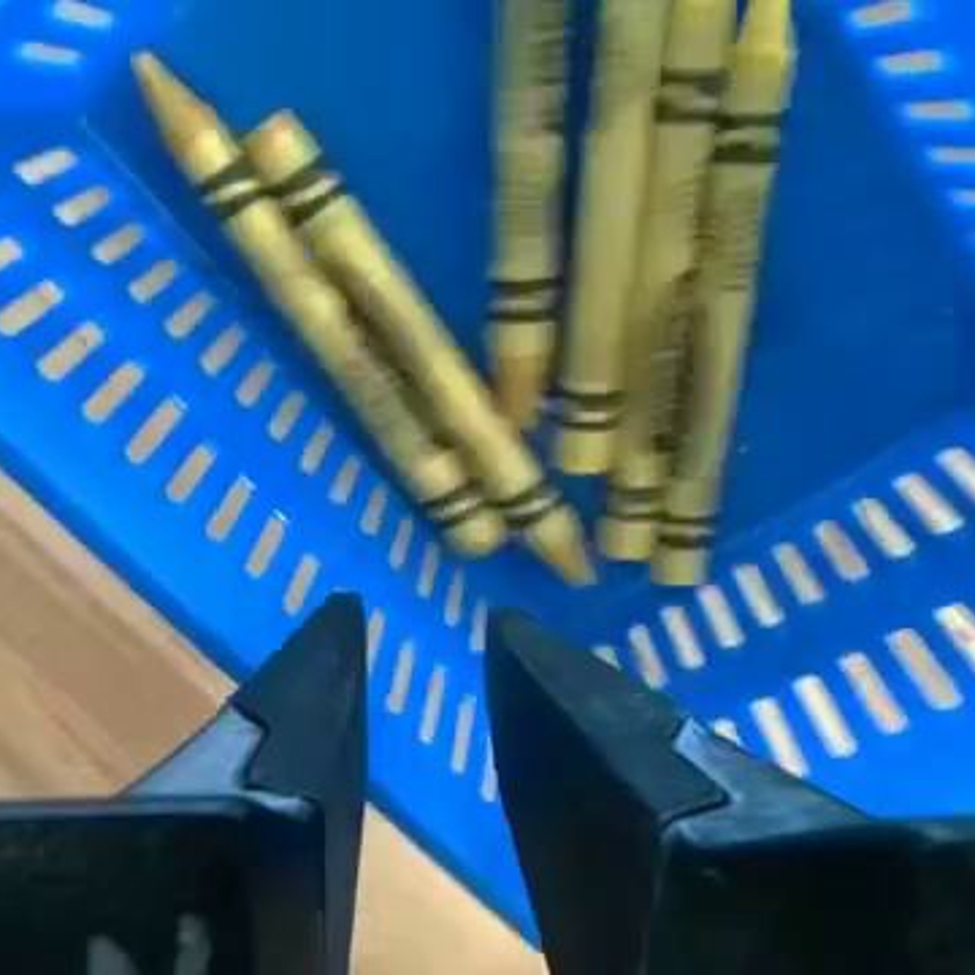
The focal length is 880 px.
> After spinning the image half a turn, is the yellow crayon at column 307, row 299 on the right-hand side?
Yes
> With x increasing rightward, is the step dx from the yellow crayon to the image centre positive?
Yes
